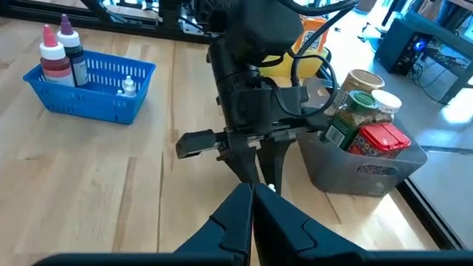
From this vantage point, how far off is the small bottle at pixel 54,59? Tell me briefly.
The small bottle at pixel 54,59 sits about 35.8cm away.
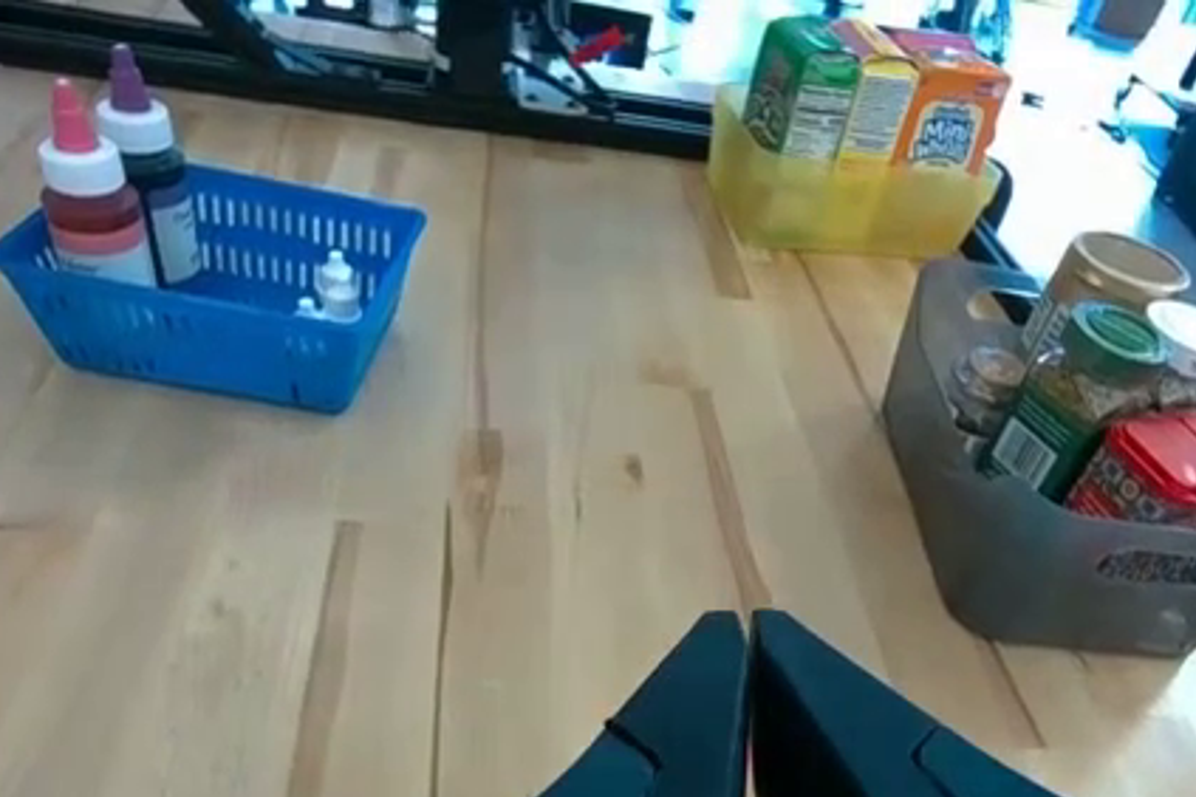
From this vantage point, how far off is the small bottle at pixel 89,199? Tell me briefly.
The small bottle at pixel 89,199 sits about 35.8cm away.
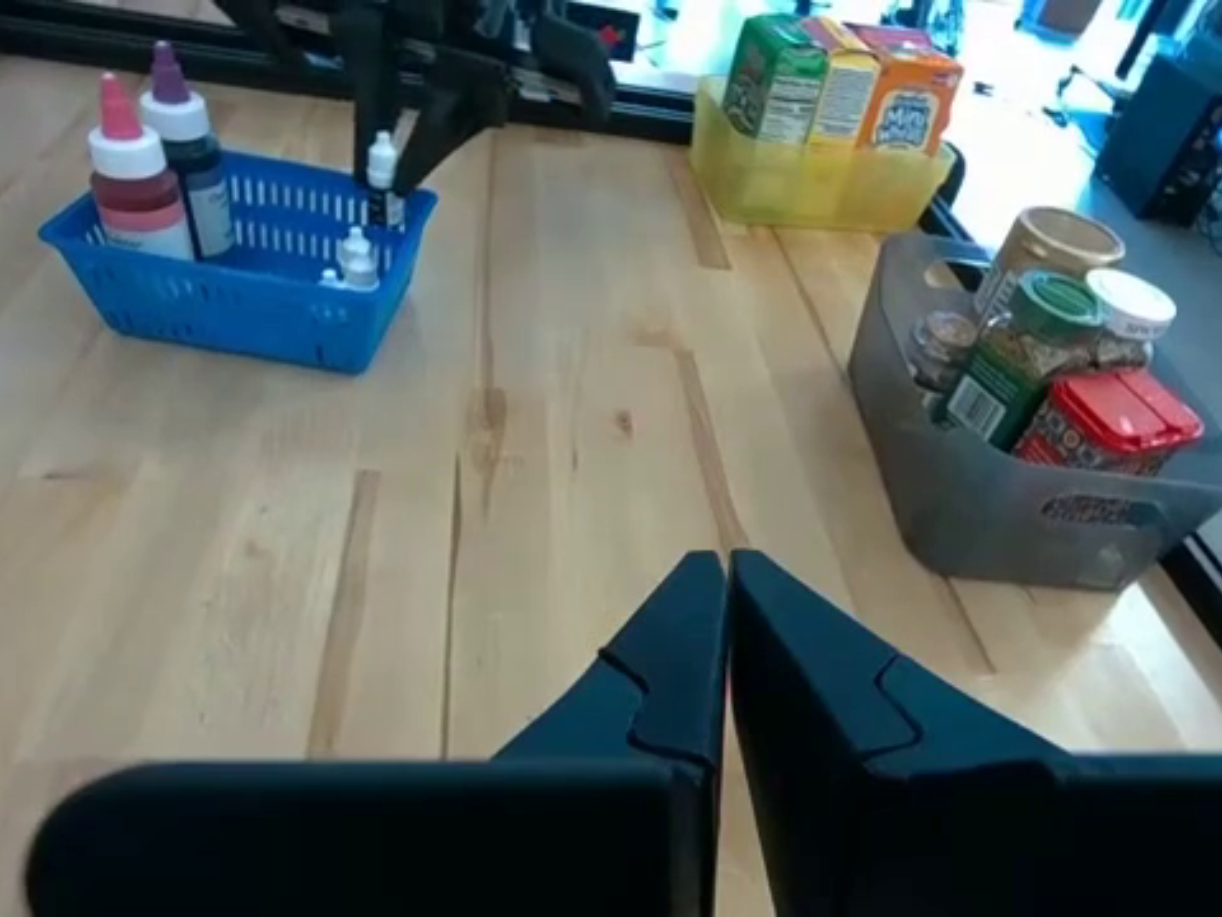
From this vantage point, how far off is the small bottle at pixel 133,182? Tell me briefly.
The small bottle at pixel 133,182 sits about 35.9cm away.
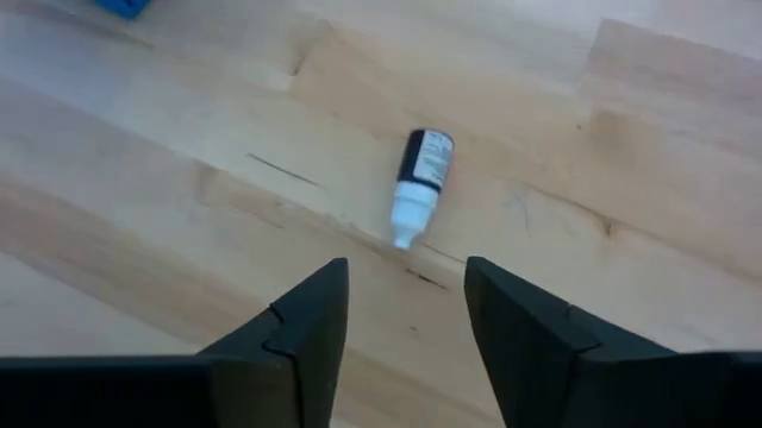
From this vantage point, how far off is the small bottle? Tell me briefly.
The small bottle sits about 15.3cm away.
